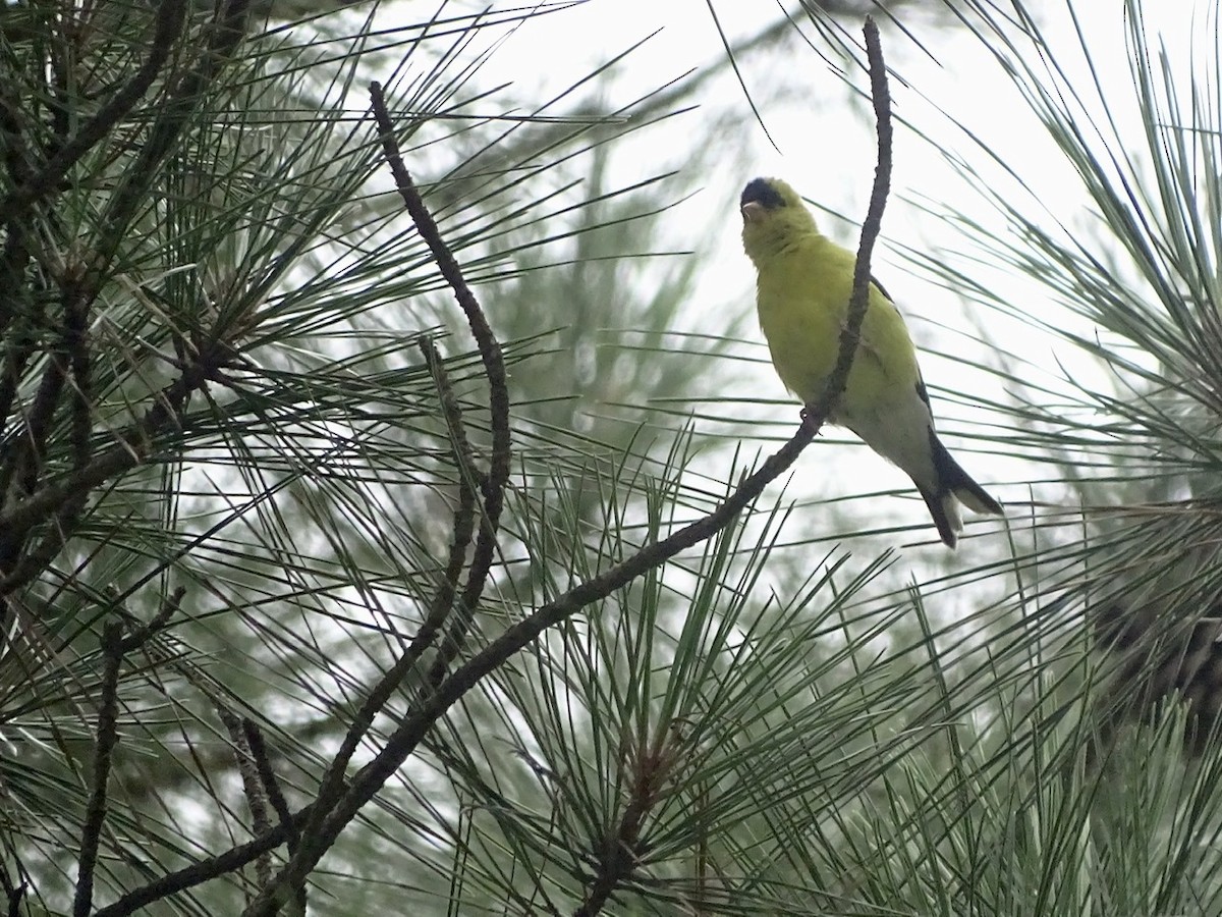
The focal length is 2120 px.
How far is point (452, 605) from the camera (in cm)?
66.0
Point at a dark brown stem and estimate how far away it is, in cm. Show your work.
Position in the image: (482, 341)
Opposite edges: (379, 87), (457, 635)
Apparent span = sqrt((457 - 379)**2 + (635 - 87)**2) = 554 px
Physical span ~ 16.9 cm
Distance = focal length * physical span / apparent span = 2120 * 16.9 / 554 = 64.7 cm
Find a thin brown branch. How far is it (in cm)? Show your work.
Position in the image: (631, 563)
Opposite edges: (265, 912), (888, 99)
Apparent span = sqrt((888 - 265)**2 + (912 - 99)**2) = 1024 px
Physical span ~ 31.1 cm
Distance = focal length * physical span / apparent span = 2120 * 31.1 / 1024 = 64.4 cm
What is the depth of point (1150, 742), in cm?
73.3
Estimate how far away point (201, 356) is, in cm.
67.9
